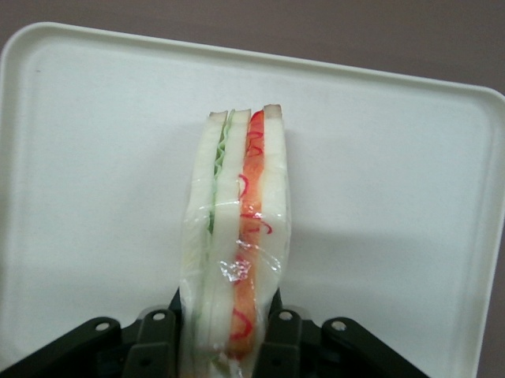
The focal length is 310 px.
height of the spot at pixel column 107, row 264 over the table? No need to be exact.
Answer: Roughly 0.00 m.
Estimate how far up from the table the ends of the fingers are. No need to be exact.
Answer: Roughly 0.07 m.
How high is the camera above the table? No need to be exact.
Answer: Roughly 0.23 m.
